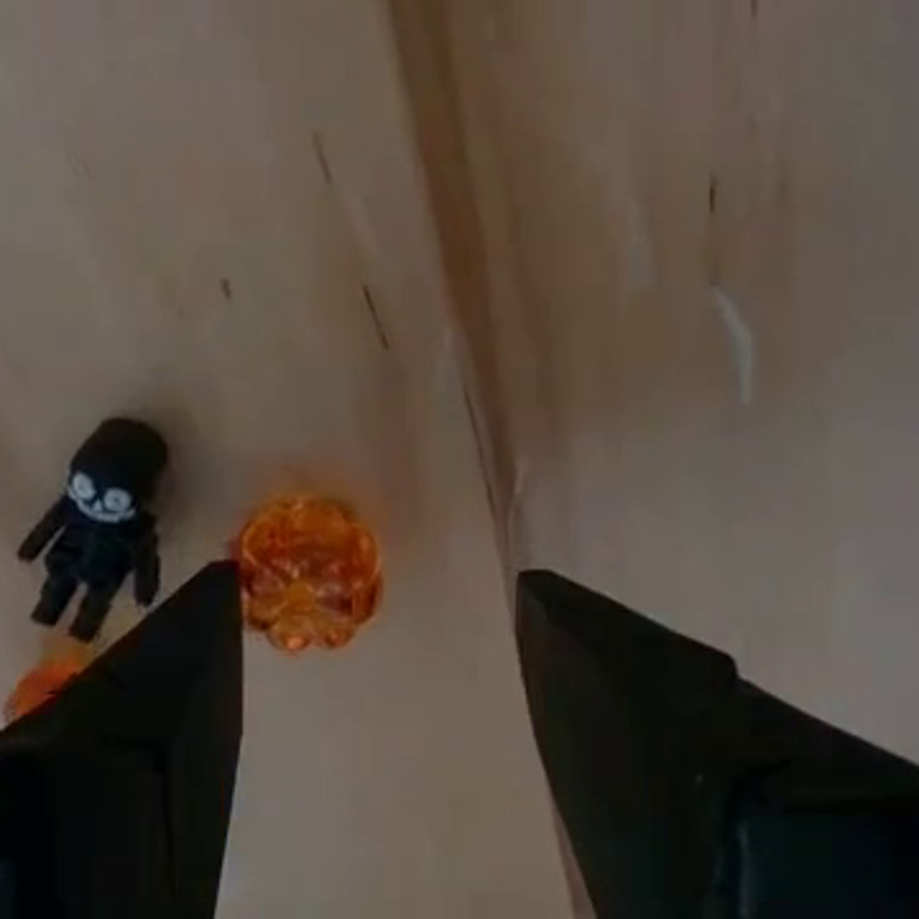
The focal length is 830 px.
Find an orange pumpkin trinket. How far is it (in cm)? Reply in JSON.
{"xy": [305, 567], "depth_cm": 11.2}
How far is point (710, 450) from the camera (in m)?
0.108
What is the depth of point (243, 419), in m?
0.111
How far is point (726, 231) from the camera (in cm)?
9.5
